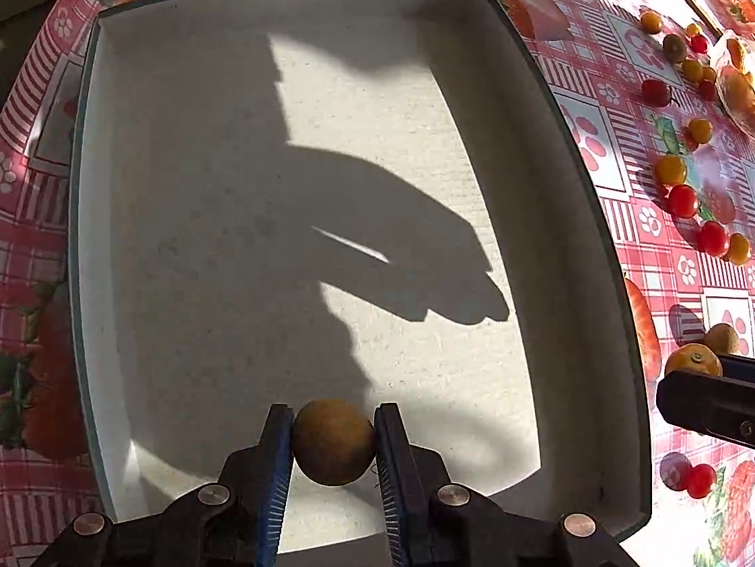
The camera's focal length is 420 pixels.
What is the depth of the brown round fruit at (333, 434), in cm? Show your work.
True span ~ 2.5 cm
Opposite edges: (333, 398), (333, 485)
Span in the image = 485 - 398 = 87 px
Distance from the camera = focal length * true span / span in the image = 420 * 2.5 / 87 = 12.1 cm
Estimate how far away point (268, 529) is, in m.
0.077
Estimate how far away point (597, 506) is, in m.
0.157
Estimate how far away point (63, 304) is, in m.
0.158
